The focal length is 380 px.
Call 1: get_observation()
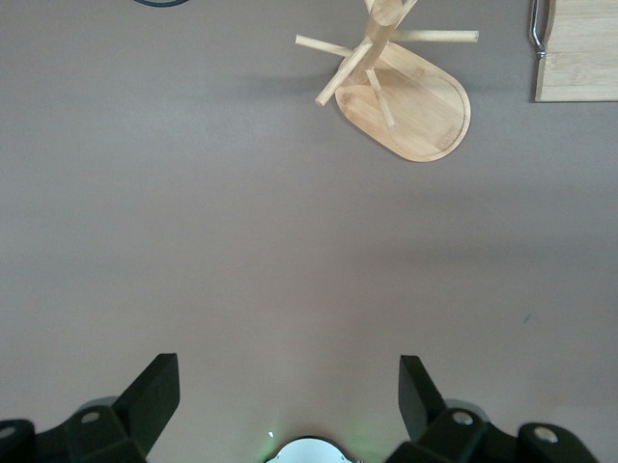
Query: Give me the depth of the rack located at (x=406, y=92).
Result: Approximately 56.7 cm.
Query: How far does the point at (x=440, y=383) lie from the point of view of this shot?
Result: Approximately 68.5 cm.
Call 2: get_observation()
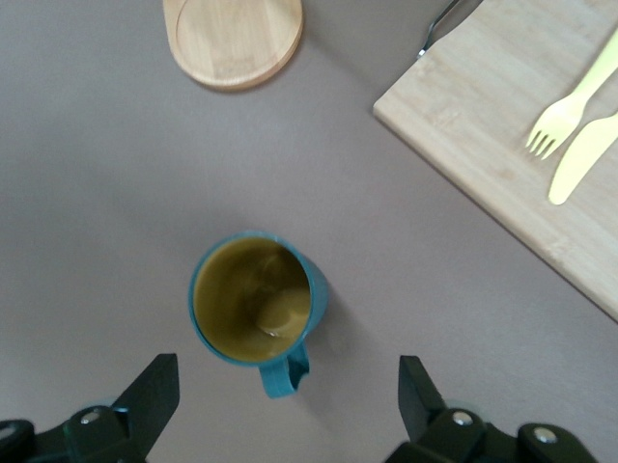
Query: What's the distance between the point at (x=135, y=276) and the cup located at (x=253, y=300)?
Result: Approximately 11.9 cm.
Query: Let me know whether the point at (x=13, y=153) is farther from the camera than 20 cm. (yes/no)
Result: Yes.
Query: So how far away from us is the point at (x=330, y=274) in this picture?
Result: Approximately 32.6 cm.
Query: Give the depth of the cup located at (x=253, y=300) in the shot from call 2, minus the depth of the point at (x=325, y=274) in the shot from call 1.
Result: -31.8 cm.
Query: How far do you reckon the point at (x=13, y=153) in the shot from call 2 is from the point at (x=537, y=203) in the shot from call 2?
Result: Approximately 51.1 cm.
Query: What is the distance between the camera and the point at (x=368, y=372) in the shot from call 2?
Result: Approximately 30.9 cm.
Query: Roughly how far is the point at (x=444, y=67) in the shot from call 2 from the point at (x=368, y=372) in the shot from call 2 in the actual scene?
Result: Approximately 26.6 cm.
